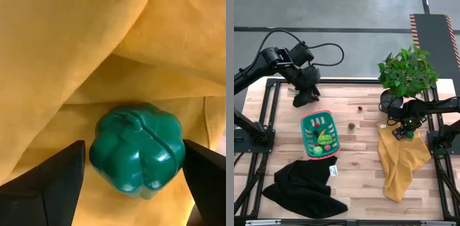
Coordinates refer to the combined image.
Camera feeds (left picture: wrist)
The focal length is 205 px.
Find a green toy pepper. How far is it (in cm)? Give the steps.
Pixel: (138, 149)
Endpoints: (105, 114), (172, 178)
Apparent size = √((172 - 105)² + (178 - 114)²) = 93 px
Physical size ≈ 4.3 cm
Depth = focal length · physical size / apparent size = 205 · 4.3 / 93 = 9.5 cm
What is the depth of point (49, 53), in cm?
7.5
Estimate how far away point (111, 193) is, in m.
0.132
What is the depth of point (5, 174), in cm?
11.1
